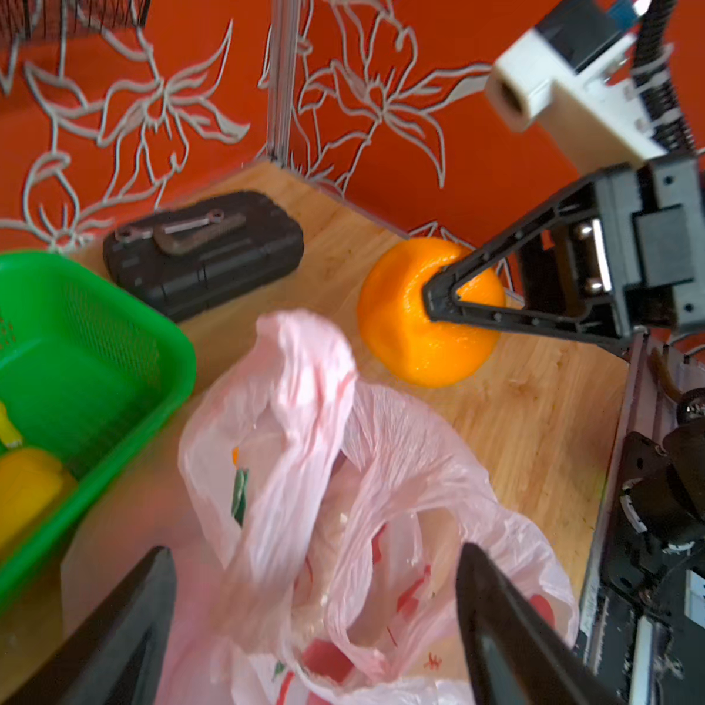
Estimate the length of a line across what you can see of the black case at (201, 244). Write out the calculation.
Physical span ≈ 13.9 cm
Edge pixels: (186, 206), (226, 302)
Span in pixels = √((226 − 186)² + (302 − 206)²) = 104 px
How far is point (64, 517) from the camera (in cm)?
26.5
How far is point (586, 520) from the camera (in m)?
0.417
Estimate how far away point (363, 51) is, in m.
0.654
